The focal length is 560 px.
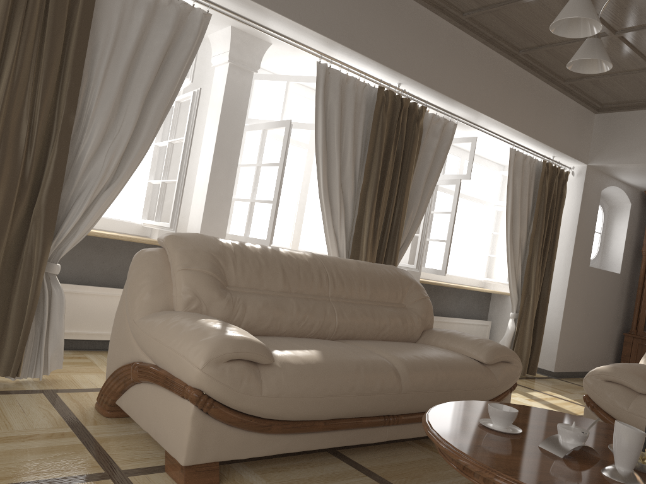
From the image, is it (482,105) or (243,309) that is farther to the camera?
(482,105)

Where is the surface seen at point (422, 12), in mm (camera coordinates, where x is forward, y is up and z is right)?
(4195, 1719, 745)

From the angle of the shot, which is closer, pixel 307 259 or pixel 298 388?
pixel 298 388

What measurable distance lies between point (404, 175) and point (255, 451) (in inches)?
108

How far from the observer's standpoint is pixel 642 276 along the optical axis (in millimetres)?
6727

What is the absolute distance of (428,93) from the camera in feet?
14.7

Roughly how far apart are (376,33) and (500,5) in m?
0.95

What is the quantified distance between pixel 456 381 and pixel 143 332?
1.56 m

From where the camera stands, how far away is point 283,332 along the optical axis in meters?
2.81

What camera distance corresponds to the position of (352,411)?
242 centimetres

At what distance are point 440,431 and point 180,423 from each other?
0.92 metres

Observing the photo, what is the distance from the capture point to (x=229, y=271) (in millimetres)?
2713

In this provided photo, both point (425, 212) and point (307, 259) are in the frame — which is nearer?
point (307, 259)

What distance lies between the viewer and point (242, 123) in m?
3.93

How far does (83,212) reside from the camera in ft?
9.85

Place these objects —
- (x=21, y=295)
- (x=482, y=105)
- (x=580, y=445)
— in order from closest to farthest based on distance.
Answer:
(x=580, y=445) → (x=21, y=295) → (x=482, y=105)

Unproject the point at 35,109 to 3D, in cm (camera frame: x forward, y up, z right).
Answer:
(275, 65, -141)

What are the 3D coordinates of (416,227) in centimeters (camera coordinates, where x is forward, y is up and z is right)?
(462, 12, 77)

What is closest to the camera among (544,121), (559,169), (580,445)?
(580,445)

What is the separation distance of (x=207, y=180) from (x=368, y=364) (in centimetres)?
191

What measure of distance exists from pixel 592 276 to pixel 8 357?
18.9ft

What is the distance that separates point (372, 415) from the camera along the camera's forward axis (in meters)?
2.52

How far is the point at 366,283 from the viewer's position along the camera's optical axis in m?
3.30
